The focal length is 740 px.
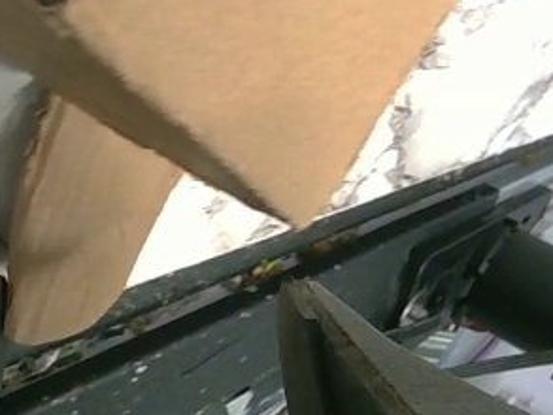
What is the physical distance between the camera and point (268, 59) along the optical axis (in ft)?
0.275

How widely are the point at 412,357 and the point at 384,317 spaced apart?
29.4cm

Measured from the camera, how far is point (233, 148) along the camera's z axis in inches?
3.42

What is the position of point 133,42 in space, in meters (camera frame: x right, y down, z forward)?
(-0.013, -0.015, 0.067)

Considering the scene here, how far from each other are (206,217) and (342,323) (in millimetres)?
108

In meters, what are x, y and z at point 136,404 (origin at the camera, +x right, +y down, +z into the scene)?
(-0.045, 0.064, 0.237)

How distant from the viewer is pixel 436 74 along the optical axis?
30.2cm

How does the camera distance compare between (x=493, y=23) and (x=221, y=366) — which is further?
(x=493, y=23)

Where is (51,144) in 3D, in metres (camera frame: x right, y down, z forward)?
(-0.044, -0.013, 0.142)

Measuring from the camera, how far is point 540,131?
1.528ft

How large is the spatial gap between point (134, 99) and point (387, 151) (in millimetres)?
231

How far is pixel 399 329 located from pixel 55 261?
0.267m

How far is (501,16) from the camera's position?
1.076 ft

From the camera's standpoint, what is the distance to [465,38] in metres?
0.308

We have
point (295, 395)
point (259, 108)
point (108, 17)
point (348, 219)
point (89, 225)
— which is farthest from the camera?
point (348, 219)

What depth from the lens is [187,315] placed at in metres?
0.253

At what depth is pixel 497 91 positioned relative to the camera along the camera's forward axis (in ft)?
1.213

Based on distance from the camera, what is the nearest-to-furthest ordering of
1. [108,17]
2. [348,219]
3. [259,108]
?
[108,17], [259,108], [348,219]

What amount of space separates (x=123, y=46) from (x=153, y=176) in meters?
0.102

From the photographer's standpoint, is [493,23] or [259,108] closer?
[259,108]

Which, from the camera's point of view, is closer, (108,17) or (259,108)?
(108,17)

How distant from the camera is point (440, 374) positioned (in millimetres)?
97
